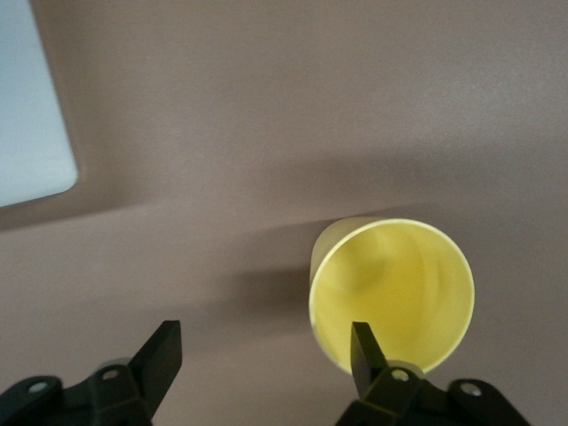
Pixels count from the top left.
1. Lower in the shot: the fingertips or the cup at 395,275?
the fingertips
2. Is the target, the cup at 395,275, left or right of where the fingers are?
right
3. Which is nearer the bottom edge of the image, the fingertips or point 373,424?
point 373,424
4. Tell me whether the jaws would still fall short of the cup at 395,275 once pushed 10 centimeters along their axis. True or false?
false
